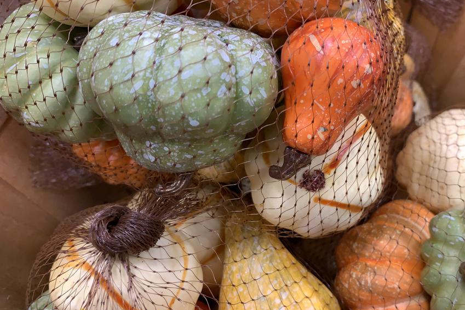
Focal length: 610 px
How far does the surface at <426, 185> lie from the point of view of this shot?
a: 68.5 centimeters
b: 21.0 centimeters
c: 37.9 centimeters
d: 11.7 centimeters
c
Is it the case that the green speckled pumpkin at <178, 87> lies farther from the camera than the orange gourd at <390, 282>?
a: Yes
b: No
b
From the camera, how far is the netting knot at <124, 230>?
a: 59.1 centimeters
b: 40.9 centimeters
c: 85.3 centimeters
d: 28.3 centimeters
d
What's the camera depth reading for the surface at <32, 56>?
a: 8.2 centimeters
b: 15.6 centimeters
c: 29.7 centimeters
c
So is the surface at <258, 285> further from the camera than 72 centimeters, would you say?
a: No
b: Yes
a
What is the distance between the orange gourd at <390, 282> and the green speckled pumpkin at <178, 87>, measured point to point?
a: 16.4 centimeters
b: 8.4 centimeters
a
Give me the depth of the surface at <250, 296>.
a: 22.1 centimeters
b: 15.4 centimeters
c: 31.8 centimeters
c
